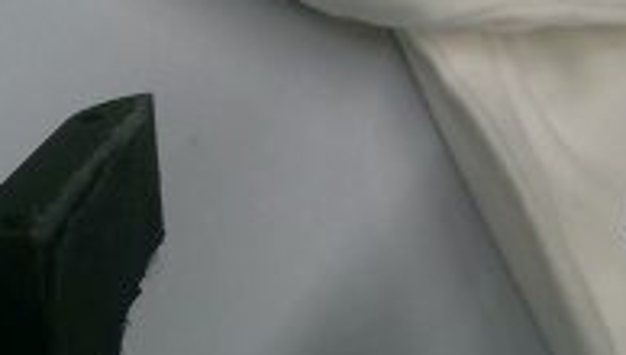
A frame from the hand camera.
### Distance from camera to the point at [475, 353]: does it exceed 7.2 cm?
yes

### Quick one: depth of the point at [421, 111]? (Unit: centimetres) Digits only.
18.0

### From where the camera stands, is the point at [446, 72] or the point at [601, 343] closer?
point at [601, 343]

